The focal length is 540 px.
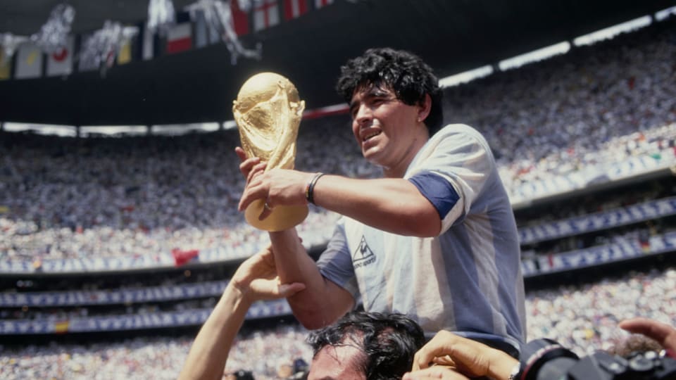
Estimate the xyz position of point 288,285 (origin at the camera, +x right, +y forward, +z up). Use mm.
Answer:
(-217, 2361, -417)

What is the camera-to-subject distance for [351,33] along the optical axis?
20047 millimetres

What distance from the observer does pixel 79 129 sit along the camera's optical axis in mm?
27609

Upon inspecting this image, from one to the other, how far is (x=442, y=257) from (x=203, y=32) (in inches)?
804

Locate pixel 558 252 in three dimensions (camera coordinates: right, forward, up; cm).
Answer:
(745, 1830, -211)

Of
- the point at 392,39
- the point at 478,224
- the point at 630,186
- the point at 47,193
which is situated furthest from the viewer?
the point at 47,193

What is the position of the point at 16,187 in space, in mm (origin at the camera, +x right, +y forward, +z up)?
(-14244, 23938, 109)

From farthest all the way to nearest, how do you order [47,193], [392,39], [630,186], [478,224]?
[47,193]
[392,39]
[630,186]
[478,224]

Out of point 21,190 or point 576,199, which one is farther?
point 21,190

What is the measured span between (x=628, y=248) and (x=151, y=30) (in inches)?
748

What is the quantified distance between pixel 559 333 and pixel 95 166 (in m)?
21.7

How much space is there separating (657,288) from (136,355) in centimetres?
1832

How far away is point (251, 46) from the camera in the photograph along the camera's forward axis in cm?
2095

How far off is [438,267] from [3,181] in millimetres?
26708

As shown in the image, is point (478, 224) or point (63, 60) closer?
point (478, 224)

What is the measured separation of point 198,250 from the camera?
2120 cm

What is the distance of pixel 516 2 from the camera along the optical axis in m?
18.6

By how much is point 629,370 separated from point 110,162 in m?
28.1

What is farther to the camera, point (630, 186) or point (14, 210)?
point (14, 210)

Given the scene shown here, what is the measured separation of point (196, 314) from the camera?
2248 cm

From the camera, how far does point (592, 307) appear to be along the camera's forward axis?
50.5 ft

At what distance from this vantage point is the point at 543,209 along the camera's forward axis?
18.5 metres

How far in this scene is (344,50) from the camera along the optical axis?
69.8ft
